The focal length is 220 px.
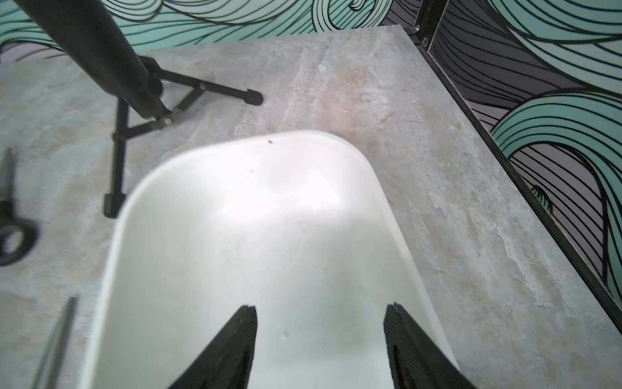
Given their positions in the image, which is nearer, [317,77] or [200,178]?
[200,178]

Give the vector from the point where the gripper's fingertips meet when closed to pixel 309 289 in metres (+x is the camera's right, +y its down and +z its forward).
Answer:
(-0.005, 0.022, 0.079)

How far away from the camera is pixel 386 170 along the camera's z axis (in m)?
0.235

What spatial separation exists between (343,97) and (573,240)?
28.7cm

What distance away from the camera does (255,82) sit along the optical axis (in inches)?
11.74

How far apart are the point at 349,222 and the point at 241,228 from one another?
0.097 metres

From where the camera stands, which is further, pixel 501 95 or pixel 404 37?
pixel 404 37

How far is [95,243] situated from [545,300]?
1.284 feet

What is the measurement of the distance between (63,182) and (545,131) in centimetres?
51.4

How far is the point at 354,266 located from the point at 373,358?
0.059m

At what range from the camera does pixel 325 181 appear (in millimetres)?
202

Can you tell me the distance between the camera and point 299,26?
0.391 metres

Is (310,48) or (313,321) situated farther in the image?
(310,48)

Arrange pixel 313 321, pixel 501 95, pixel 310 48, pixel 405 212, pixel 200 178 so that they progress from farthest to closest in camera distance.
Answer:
pixel 310 48 → pixel 501 95 → pixel 405 212 → pixel 200 178 → pixel 313 321

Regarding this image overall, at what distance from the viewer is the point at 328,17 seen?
0.393 metres

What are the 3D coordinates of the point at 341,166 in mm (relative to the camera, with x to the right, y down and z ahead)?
(22, -20, 187)

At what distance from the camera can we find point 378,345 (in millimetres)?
158

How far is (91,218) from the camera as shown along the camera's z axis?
0.667 feet

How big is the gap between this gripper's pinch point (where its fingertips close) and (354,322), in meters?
0.086

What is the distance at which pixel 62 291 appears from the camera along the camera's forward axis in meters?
0.175

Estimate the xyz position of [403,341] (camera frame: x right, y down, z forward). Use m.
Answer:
(0.032, 0.050, 0.078)

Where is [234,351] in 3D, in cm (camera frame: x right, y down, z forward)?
(-3.0, 5.5, 8.1)

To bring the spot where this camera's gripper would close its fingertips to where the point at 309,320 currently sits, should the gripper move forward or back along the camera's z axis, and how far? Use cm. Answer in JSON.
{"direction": "forward", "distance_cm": 7.0}

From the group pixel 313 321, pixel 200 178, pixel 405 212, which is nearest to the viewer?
pixel 313 321

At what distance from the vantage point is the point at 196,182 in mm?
190

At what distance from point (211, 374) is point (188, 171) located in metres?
0.155

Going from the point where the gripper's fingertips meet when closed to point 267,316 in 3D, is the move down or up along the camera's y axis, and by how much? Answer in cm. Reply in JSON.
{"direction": "down", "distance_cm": 3.7}
